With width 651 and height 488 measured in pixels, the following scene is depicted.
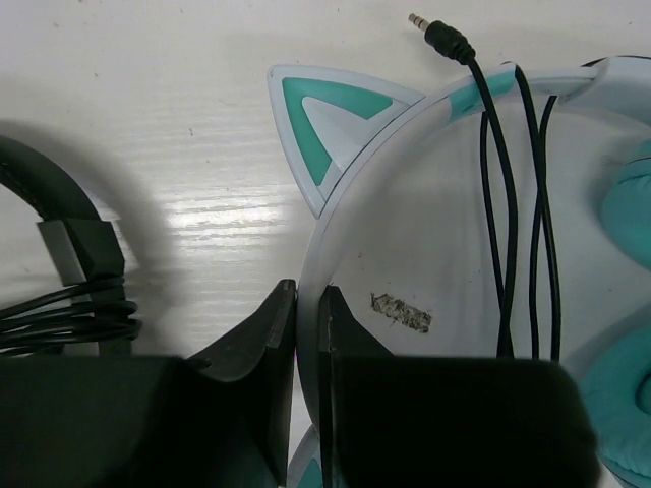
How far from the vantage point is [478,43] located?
0.168m

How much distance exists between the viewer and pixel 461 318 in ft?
0.607

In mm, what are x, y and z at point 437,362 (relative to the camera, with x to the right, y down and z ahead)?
(10, 10, 35)

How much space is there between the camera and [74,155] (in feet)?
0.577

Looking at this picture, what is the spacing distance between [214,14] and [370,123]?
0.090 metres

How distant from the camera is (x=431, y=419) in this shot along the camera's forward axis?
0.032 metres

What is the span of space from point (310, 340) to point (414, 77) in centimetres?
11.8

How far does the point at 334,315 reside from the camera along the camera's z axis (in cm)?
10.9

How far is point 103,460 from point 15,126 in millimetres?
200

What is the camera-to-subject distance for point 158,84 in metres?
0.171

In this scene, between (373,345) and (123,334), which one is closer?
(373,345)

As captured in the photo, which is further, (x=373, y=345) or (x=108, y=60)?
(x=108, y=60)

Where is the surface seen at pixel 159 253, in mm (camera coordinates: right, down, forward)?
(-76, 3, 182)

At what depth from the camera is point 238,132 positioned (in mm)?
174

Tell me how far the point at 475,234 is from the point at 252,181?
4.03 inches

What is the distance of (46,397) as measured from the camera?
3.3 centimetres

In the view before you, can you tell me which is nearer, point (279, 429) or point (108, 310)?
point (279, 429)

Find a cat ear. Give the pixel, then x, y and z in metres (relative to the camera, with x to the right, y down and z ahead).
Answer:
[329,119], at (0.001, -0.043, 0.134)
